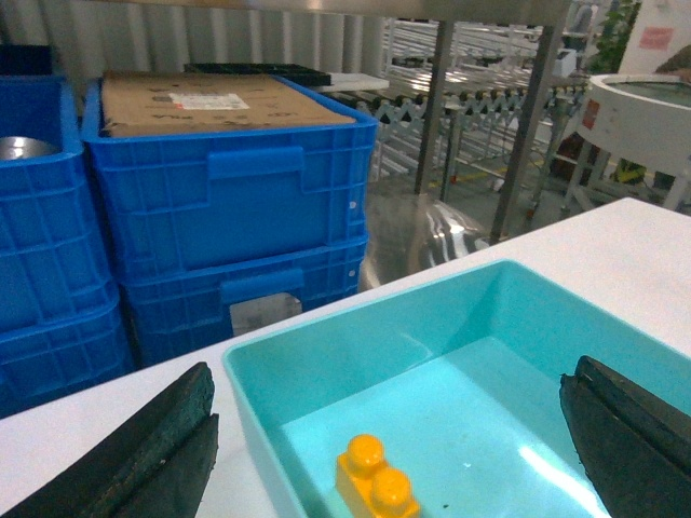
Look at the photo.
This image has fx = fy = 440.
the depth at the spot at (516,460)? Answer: 37cm
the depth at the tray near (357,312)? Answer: 38cm
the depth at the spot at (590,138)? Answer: 193cm
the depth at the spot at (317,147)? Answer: 51cm
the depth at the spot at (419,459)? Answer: 36cm
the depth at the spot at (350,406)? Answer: 41cm
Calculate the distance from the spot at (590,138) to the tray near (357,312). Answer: 197cm
